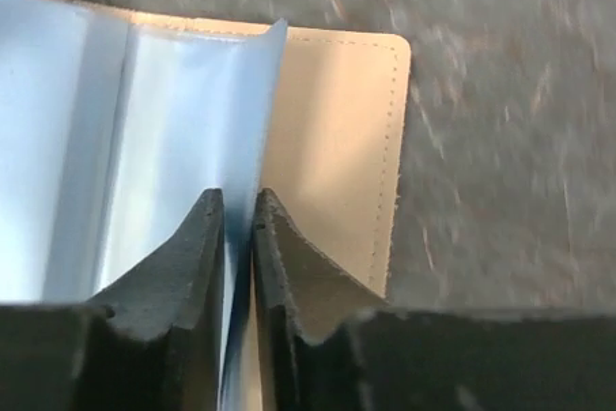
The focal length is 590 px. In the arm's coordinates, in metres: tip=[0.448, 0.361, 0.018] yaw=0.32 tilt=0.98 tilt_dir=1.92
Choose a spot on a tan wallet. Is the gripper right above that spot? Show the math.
Tan wallet: at (341, 94)
Spot straight below the gripper: (240, 199)
Offset right in the picture ~ 0.028 m
Offset up in the picture ~ 0.028 m
Picture right, in the arm's axes = (cos(yaw), sin(yaw)) = (cos(0.32), sin(0.32)) = (0.949, 0.315)
Picture up, in the arm's axes = (-sin(yaw), cos(yaw)) = (-0.315, 0.949)
Move = offset right * picture right + offset up * picture up = 0.028 * (0.949, 0.315) + 0.028 * (-0.315, 0.949) = (0.018, 0.035) m
New position = tip + move = (0.448, 0.361) + (0.018, 0.035) = (0.466, 0.396) m
Distance to move = sqrt(0.018**2 + 0.035**2) = 0.039 m
Lined up (within 0.02 m)? 0.039 >= 0.02, so no
